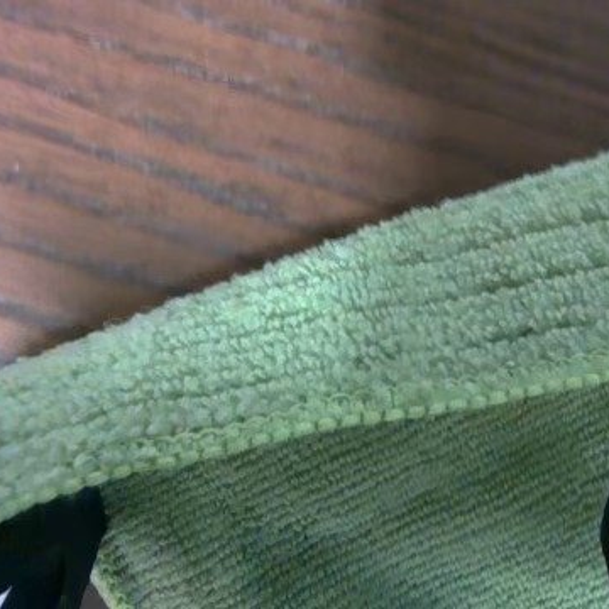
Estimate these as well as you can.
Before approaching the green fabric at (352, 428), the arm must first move 0.00 m right and 0.01 m up.
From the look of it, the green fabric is 0.10 m from the camera.
